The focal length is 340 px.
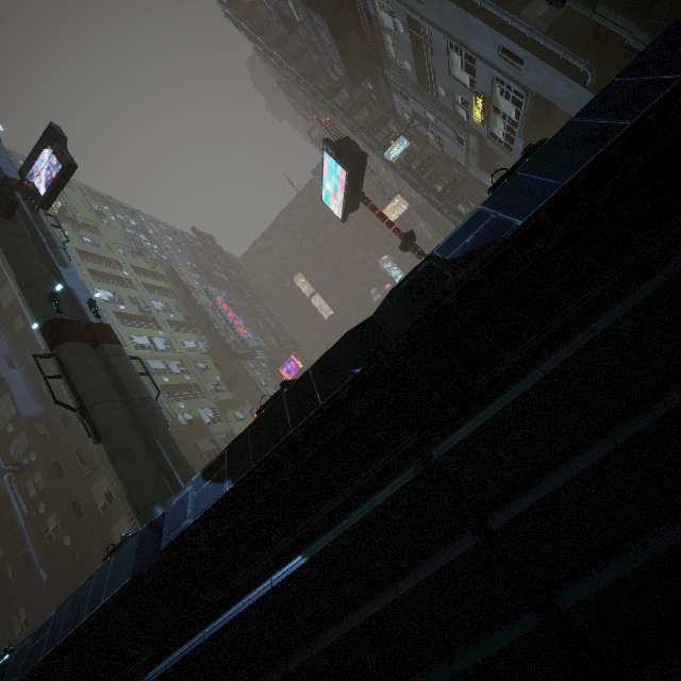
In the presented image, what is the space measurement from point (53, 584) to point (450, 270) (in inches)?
1264

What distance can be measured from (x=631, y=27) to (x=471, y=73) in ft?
37.5

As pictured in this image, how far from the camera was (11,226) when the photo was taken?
43.1 ft

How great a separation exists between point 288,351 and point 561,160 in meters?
48.8

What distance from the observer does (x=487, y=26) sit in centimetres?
1388

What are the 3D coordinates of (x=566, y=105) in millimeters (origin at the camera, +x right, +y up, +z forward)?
(9131, 9475, 13750)

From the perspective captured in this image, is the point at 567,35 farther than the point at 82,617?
Yes

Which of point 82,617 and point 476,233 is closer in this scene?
point 476,233

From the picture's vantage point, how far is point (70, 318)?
39.6ft

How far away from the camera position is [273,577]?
480 centimetres

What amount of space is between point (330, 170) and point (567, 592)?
674 inches

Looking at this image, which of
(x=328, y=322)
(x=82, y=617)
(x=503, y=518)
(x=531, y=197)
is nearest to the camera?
(x=503, y=518)

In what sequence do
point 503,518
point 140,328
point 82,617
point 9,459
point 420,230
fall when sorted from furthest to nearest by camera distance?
1. point 420,230
2. point 140,328
3. point 9,459
4. point 82,617
5. point 503,518

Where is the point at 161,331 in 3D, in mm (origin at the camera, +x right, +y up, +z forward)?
(-18561, 936, 35250)

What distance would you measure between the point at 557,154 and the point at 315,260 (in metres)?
66.8

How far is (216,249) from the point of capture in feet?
200

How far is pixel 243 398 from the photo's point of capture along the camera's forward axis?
139 ft

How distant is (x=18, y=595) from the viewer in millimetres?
21484

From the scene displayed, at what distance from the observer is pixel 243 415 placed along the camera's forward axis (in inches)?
1516

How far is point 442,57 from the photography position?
702 inches

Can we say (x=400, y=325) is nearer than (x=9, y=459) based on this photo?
Yes

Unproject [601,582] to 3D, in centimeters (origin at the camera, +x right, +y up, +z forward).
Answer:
(267, -247, 348)

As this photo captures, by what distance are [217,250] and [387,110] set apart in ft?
136
